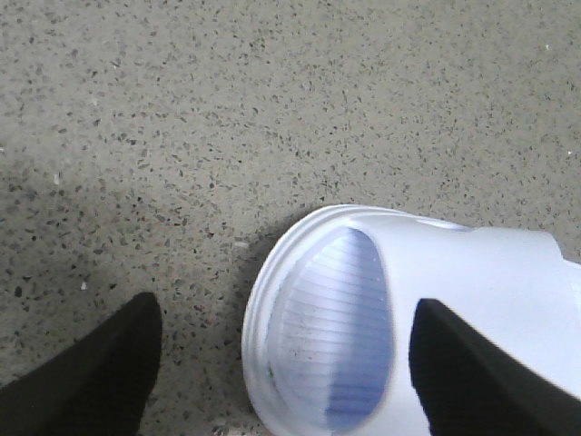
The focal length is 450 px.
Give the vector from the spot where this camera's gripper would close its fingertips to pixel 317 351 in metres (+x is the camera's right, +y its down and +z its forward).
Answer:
(0.010, 0.025, 0.055)

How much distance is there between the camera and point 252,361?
0.495 ft

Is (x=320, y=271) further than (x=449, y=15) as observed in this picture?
No

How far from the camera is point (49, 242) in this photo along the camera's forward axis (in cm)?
16.3

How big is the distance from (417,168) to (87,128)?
0.162m

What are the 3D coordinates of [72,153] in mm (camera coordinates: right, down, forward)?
(-85, -18, 175)

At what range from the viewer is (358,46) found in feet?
0.819

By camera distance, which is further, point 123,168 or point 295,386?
point 123,168

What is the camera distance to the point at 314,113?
0.740 feet

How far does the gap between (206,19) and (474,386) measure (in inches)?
7.63

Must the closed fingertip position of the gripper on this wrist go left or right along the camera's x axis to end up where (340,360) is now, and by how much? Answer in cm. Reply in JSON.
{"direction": "right", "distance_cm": 2.0}

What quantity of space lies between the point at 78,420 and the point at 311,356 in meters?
0.110

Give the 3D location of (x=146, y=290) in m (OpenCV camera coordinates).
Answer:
(-0.055, 0.034, 0.171)

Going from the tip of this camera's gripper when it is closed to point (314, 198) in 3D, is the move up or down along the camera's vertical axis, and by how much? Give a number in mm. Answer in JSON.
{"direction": "up", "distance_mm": 34}

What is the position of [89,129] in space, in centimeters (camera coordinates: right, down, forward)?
(-8.1, -2.8, 18.0)

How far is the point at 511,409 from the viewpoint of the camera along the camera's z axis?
0.072 m

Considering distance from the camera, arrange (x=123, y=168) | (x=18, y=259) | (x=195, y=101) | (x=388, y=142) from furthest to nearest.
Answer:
(x=388, y=142), (x=195, y=101), (x=123, y=168), (x=18, y=259)

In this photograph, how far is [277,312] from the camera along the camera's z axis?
0.159m

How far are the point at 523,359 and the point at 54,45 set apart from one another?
224 millimetres

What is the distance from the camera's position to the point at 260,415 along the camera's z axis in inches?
5.96

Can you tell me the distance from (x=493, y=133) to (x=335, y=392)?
0.615 ft

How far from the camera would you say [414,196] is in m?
0.236

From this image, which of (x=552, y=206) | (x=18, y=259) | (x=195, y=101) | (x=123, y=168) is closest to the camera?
(x=18, y=259)

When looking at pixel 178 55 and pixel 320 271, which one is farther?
pixel 178 55

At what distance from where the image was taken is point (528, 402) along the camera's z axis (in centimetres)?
7.2

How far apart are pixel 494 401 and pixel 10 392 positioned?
0.257 feet

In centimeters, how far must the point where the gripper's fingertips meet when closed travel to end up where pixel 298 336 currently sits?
5.4
